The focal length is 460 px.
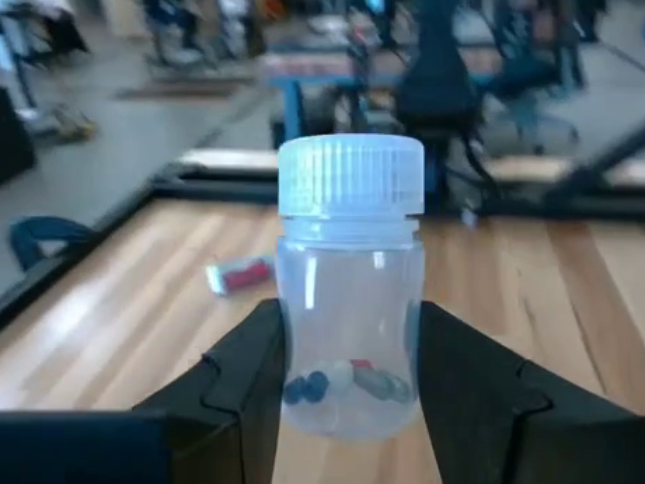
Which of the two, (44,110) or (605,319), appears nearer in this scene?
(605,319)

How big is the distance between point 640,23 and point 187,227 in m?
5.617

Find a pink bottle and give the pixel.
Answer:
(241, 275)

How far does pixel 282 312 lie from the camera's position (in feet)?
0.317

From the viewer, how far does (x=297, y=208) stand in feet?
0.313

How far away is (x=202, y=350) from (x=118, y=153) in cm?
322.5

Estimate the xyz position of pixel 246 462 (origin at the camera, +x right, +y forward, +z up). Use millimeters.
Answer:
(-11, 63, -31)

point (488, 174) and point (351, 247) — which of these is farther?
point (488, 174)

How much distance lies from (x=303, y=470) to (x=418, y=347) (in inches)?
8.76

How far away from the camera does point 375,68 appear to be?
4.668 feet

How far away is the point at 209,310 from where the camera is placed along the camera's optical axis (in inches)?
16.38

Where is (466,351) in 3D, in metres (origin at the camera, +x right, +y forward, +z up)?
(0.025, 0.079, -0.019)

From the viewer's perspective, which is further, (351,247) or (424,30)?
(424,30)

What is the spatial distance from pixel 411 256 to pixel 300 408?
0.040 meters

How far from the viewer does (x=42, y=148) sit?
11.134ft

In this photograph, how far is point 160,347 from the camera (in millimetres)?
380

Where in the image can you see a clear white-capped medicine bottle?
(351,312)

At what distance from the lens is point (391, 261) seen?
0.094m

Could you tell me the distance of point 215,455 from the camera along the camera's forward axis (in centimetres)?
4.8
